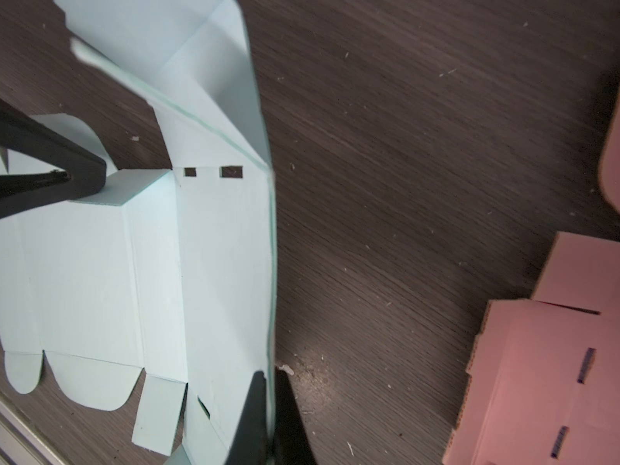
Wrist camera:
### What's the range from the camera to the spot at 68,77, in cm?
About 17.6 centimetres.

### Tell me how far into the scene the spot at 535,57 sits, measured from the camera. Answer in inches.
About 6.4 inches.

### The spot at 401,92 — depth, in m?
About 0.166 metres.

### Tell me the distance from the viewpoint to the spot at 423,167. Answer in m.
About 0.169 metres.

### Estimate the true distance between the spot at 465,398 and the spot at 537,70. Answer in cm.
About 16.7 centimetres.

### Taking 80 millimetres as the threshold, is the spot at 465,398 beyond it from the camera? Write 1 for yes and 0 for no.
1

